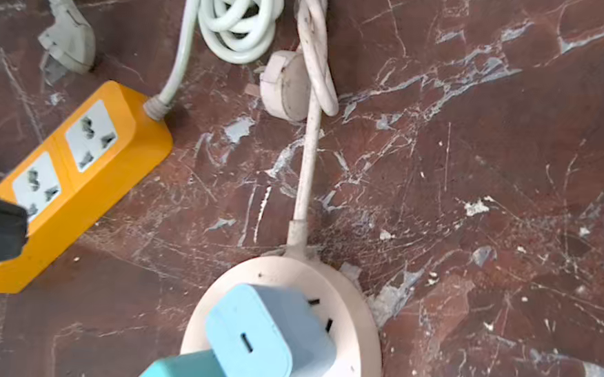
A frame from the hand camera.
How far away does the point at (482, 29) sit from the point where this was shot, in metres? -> The camera is 0.243 metres from the point at (482, 29).
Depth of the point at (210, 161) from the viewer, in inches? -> Somewhere near 12.4 inches.
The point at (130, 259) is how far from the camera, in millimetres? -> Somewhere near 330 millimetres.
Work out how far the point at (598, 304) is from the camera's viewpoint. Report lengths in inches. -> I'd say 7.6 inches.
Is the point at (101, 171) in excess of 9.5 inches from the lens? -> yes
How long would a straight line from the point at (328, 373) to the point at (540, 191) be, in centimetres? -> Somewhere around 13.1 centimetres.
